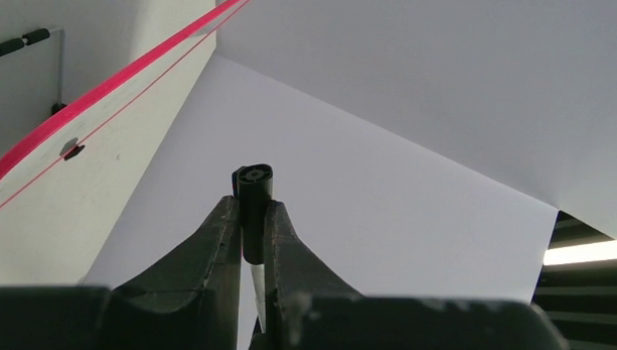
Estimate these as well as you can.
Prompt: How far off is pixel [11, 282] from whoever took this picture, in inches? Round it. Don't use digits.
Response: twenty-two inches

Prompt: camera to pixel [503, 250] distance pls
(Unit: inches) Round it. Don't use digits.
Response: forty-two inches

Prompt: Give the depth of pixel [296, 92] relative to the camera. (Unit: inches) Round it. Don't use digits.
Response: forty-three inches

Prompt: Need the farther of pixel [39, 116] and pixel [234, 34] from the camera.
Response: pixel [234, 34]

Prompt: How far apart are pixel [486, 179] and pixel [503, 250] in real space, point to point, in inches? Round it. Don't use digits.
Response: seven inches

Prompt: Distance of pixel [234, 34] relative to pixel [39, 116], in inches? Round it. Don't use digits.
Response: twenty-three inches

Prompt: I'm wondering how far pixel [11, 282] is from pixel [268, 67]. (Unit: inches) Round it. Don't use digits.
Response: twenty-eight inches

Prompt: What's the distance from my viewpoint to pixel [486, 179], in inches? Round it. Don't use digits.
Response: forty-three inches

